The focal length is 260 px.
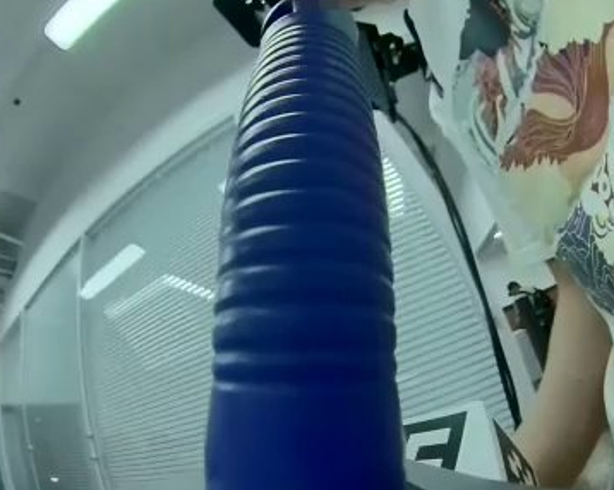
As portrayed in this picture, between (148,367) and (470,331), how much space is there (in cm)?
121.3

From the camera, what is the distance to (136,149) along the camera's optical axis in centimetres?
146.7

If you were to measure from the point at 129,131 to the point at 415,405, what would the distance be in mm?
2207

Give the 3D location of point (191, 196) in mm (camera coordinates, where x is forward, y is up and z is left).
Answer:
(1147, 234, 513)

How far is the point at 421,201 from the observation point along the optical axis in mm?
802

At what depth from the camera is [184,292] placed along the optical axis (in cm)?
97.3

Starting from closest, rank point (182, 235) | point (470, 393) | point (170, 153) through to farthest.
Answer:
point (470, 393) → point (182, 235) → point (170, 153)

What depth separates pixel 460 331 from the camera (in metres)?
0.625

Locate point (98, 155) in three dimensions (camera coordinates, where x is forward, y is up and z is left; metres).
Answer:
(1.702, 0.758, 1.526)

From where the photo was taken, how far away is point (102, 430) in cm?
90.8

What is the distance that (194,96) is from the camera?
1440mm

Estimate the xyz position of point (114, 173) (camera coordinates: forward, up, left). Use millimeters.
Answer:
(1486, 512, 1202)

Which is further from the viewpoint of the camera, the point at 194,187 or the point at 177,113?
the point at 177,113

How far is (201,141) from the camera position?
4.156 feet

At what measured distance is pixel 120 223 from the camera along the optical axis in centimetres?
130.9

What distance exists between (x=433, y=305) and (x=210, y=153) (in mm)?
1134

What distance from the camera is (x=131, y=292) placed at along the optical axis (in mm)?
1099

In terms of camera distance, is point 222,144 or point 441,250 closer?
point 441,250

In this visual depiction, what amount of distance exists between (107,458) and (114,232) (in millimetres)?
1234

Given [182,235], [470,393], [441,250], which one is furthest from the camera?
[182,235]

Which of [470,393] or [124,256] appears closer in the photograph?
[470,393]

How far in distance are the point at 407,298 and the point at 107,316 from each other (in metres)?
1.402

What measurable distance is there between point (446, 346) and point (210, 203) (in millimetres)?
1024
